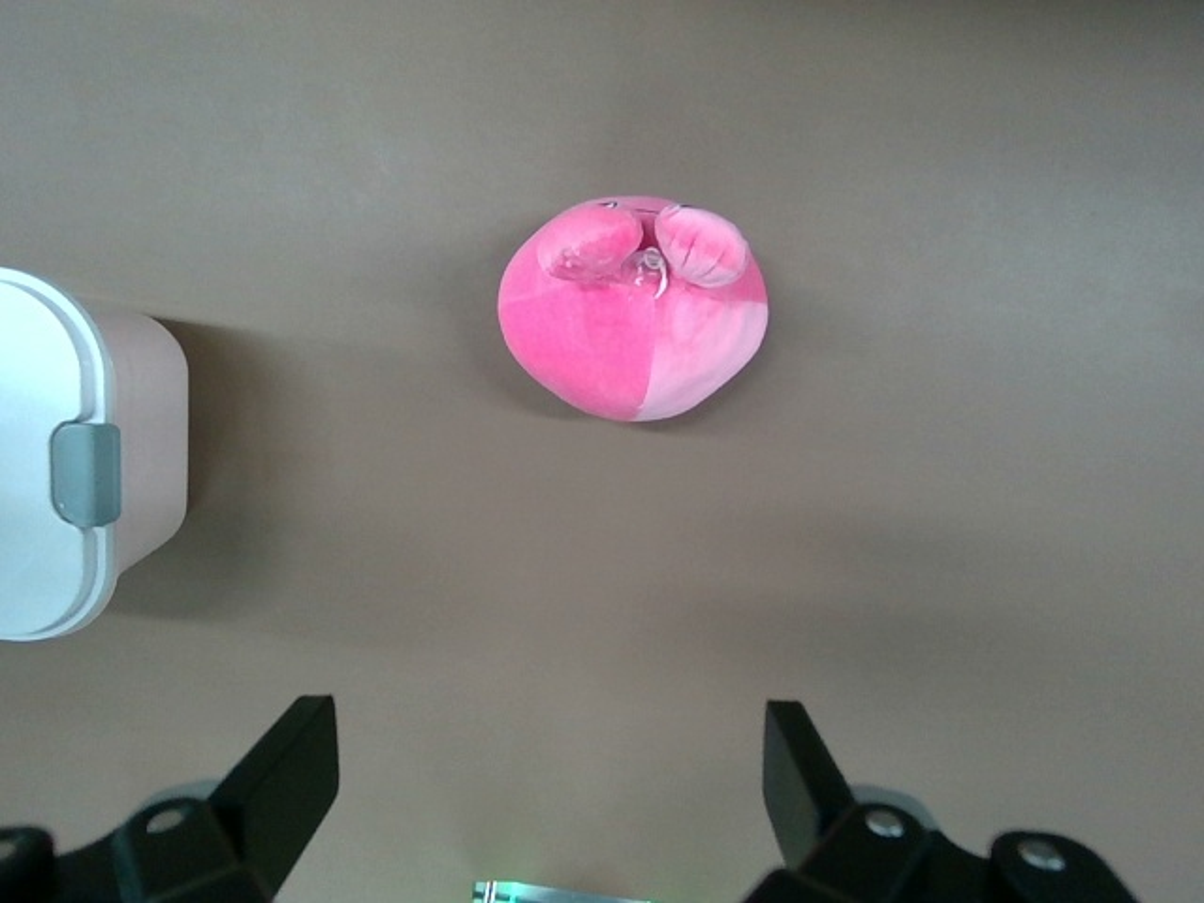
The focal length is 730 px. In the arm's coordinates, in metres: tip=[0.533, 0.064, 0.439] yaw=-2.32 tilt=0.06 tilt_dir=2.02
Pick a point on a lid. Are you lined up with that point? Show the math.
Lid: pixel (61, 443)
Going straight down, the gripper lands at: (599, 437)
Error right in the image ≈ -0.327 m
Error up in the image ≈ 0.022 m
Image right, in the arm's axes = (cos(yaw), sin(yaw)) = (cos(-2.32), sin(-2.32)) = (-0.681, -0.732)
Image up, in the arm's axes = (-sin(yaw), cos(yaw)) = (0.732, -0.681)
Move = error right · image right + error up · image up = -0.327 · (-0.681, -0.732) + 0.022 · (0.732, -0.681) = (0.239, 0.224) m
New position = tip + move = (0.533, 0.064) + (0.239, 0.224) = (0.772, 0.288) m
Distance to move = √(0.239² + 0.224²) = 0.328 m
Lined up (within 0.02 m)? 0.328 ≥ 0.02, so no
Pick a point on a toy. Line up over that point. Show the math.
Toy: pixel (633, 305)
Going straight down, the gripper lands at: (599, 437)
Error right in the image ≈ 0.023 m
Error up in the image ≈ 0.101 m
Image right, in the arm's axes = (cos(yaw), sin(yaw)) = (cos(-2.32), sin(-2.32)) = (-0.681, -0.732)
Image up, in the arm's axes = (-sin(yaw), cos(yaw)) = (0.732, -0.681)
Move = error right · image right + error up · image up = 0.023 · (-0.681, -0.732) + 0.101 · (0.732, -0.681) = (0.058, -0.086) m
New position = tip + move = (0.533, 0.064) + (0.058, -0.086) = (0.591, -0.022) m
Distance to move = √(0.058² + (-0.086)²) = 0.104 m
Lined up to begin with (within 0.02 m)? 0.104 ≥ 0.02, so no
